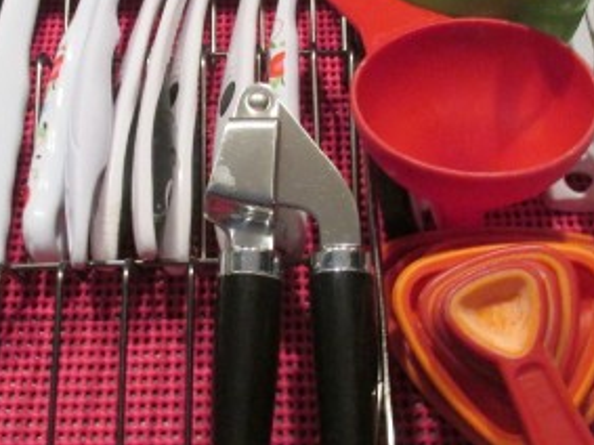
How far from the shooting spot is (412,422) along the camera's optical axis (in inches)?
19.0

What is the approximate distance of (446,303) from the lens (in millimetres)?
445

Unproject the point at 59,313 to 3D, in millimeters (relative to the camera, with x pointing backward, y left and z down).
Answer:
(-491, 125, 48)

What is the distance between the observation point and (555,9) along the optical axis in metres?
0.53

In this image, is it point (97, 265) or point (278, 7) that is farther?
point (278, 7)

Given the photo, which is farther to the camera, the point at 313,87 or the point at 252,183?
the point at 313,87

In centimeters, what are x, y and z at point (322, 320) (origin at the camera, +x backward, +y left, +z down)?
(-43, -1, 4)

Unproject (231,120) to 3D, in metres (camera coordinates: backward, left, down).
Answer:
(-0.46, 0.03, -0.05)

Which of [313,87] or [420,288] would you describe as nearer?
[420,288]

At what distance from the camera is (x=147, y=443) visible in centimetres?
47

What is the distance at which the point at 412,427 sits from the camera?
1.58 feet

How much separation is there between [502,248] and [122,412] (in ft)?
0.68

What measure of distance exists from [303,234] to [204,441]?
0.12m

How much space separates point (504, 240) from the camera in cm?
50

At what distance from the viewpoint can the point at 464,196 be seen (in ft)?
1.54

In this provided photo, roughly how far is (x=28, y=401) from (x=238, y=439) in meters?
0.14

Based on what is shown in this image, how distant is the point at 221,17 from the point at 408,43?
0.16 metres

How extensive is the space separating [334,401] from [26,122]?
277 millimetres

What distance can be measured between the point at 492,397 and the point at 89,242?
0.72 ft

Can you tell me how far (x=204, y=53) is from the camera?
0.59m

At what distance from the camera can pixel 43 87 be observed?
1.89ft
